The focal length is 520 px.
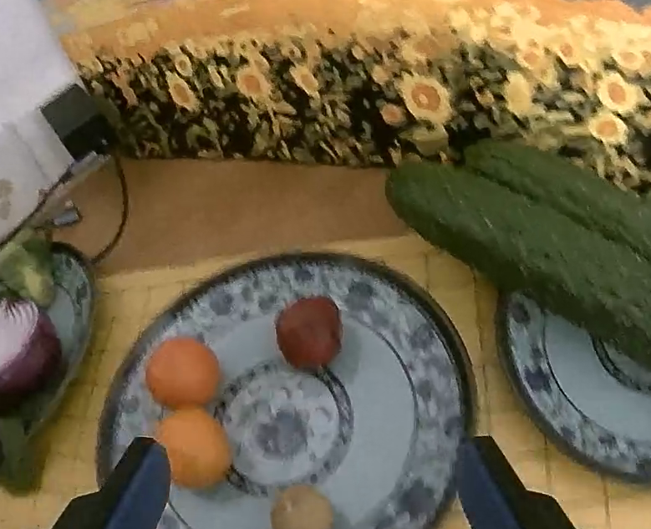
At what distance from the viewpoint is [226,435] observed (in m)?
0.204

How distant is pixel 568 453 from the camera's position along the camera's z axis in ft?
0.555

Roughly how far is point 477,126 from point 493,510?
0.745 ft

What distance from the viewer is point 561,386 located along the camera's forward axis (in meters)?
0.196

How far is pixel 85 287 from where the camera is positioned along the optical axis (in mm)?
302

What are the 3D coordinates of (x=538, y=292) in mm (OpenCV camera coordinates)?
(85, 10, 194)

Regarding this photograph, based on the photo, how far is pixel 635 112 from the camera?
21.6cm

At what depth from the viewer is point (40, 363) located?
239 millimetres

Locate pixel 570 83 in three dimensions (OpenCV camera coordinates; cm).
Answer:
(12.0, -9.1, 22.3)

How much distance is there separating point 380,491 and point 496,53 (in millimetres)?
209

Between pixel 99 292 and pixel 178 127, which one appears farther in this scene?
pixel 178 127

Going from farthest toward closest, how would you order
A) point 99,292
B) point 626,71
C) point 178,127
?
point 178,127 > point 99,292 > point 626,71

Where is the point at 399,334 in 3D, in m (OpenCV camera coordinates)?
(0.034, 0.031, 0.229)

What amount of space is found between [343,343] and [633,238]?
0.138 m

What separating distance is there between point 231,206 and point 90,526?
28.1 cm

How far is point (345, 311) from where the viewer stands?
0.247m

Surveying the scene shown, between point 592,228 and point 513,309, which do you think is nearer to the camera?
point 592,228

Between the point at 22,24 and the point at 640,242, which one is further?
the point at 22,24

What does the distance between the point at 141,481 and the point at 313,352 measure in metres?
0.128

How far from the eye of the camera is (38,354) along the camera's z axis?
23.7cm

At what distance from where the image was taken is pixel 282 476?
0.204 m

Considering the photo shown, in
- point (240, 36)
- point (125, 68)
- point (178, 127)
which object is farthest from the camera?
point (178, 127)

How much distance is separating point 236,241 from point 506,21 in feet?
0.662
